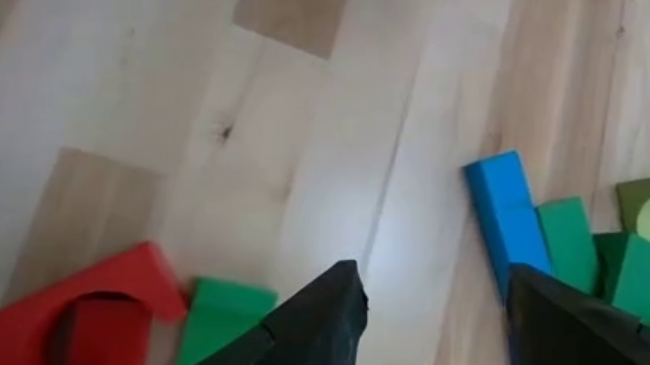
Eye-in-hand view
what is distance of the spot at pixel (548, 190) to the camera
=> 9.9 inches
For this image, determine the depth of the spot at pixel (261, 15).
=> 9.0 inches
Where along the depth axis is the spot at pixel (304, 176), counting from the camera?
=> 8.8 inches
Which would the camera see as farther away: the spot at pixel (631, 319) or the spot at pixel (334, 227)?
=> the spot at pixel (334, 227)
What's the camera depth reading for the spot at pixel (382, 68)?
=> 9.4 inches
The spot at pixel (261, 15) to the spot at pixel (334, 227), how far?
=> 4.0 inches
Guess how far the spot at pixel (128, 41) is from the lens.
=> 8.5 inches
